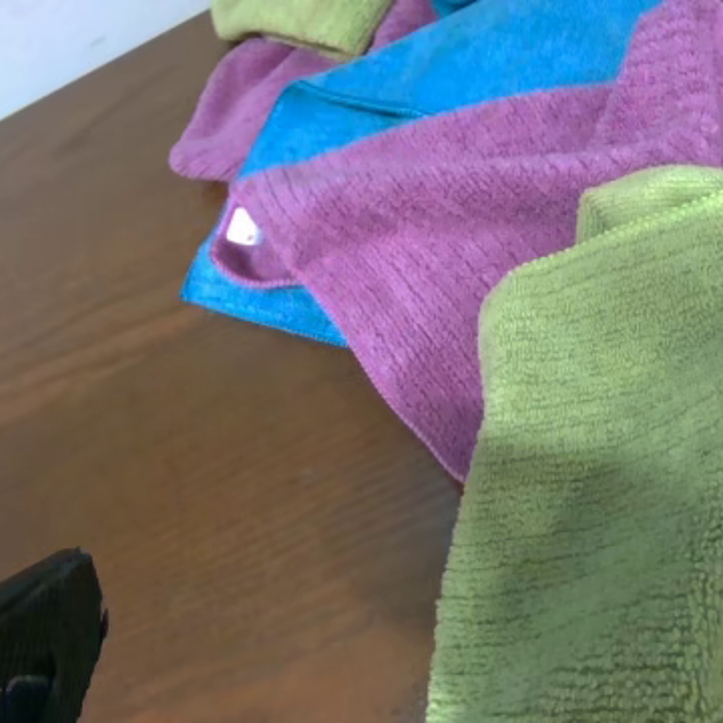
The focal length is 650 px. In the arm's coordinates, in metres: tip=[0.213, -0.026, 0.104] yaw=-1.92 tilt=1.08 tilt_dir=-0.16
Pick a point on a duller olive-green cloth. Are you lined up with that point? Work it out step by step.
Duller olive-green cloth: pixel (338, 39)
Spot straight below the gripper: (540, 705)
Gap right in the image ≈ -0.071 m
Gap up in the image ≈ 0.335 m
Image right, in the arm's axes = (cos(yaw), sin(yaw)) = (cos(-1.92), sin(-1.92)) = (-0.342, -0.940)
Image up, in the arm's axes = (-sin(yaw), cos(yaw)) = (0.940, -0.342)
Move = gap right * image right + gap up * image up = -0.071 * (-0.342, -0.940) + 0.335 * (0.940, -0.342) = (0.339, -0.048) m
Target = tip + move = (0.213, -0.026) + (0.339, -0.048) = (0.552, -0.074) m
Distance to move = sqrt(0.339^2 + (-0.048)^2) = 0.342 m
Lined up (within 0.02 m)? 0.342 >= 0.02, so no
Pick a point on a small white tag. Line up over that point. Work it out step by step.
Small white tag: pixel (244, 231)
Spot straight below the gripper: (540, 705)
Gap right in the image ≈ -0.116 m
Gap up in the image ≈ 0.205 m
Image right, in the arm's axes = (cos(yaw), sin(yaw)) = (cos(-1.92), sin(-1.92)) = (-0.342, -0.940)
Image up, in the arm's axes = (-sin(yaw), cos(yaw)) = (0.940, -0.342)
Move = gap right * image right + gap up * image up = -0.116 * (-0.342, -0.940) + 0.205 * (0.940, -0.342) = (0.232, 0.039) m
Target = tip + move = (0.213, -0.026) + (0.232, 0.039) = (0.445, 0.013) m
Distance to move = sqrt(0.232^2 + 0.039^2) = 0.235 m
Lined up already (within 0.02 m)? 0.235 >= 0.02, so no
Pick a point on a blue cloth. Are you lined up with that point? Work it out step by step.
Blue cloth: pixel (513, 47)
Spot straight below the gripper: (540, 705)
Gap right in the image ≈ 0.024 m (measured parallel to the ground, though from here the point appears left of the landing spot)
Gap up in the image ≈ 0.261 m
Image right, in the arm's axes = (cos(yaw), sin(yaw)) = (cos(-1.92), sin(-1.92)) = (-0.342, -0.940)
Image up, in the arm's axes = (-sin(yaw), cos(yaw)) = (0.940, -0.342)
Move = gap right * image right + gap up * image up = 0.024 * (-0.342, -0.940) + 0.261 * (0.940, -0.342) = (0.237, -0.112) m
Target = tip + move = (0.213, -0.026) + (0.237, -0.112) = (0.450, -0.138) m
Distance to move = sqrt(0.237^2 + (-0.112)^2) = 0.262 m
Lined up (within 0.02 m)? 0.262 >= 0.02, so no
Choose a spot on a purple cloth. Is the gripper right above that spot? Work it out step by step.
Purple cloth: pixel (262, 67)
Spot straight below the gripper: (540, 705)
Gap right in the image ≈ -0.131 m
Gap up in the image ≈ 0.360 m
Image right, in the arm's axes = (cos(yaw), sin(yaw)) = (cos(-1.92), sin(-1.92)) = (-0.342, -0.940)
Image up, in the arm's axes = (-sin(yaw), cos(yaw)) = (0.940, -0.342)
Move = gap right * image right + gap up * image up = -0.131 * (-0.342, -0.940) + 0.360 * (0.940, -0.342) = (0.383, 0.000) m
Target = tip + move = (0.213, -0.026) + (0.383, 0.000) = (0.596, -0.026) m
Distance to move = sqrt(0.383^2 + 0.000^2) = 0.383 m
Lined up (within 0.02 m)? 0.383 >= 0.02, so no
